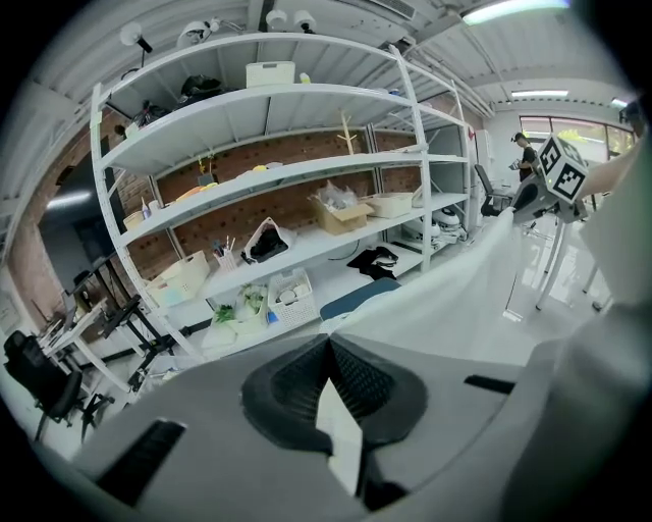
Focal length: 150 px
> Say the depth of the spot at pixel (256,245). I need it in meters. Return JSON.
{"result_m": 0.82}
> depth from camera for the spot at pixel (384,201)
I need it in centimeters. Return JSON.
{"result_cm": 93}
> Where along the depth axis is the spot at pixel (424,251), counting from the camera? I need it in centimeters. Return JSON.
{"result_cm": 122}
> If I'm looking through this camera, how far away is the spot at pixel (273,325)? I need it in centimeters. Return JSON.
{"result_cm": 89}
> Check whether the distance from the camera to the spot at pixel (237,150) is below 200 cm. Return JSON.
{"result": true}
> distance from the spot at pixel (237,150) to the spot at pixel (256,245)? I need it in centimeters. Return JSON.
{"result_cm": 83}
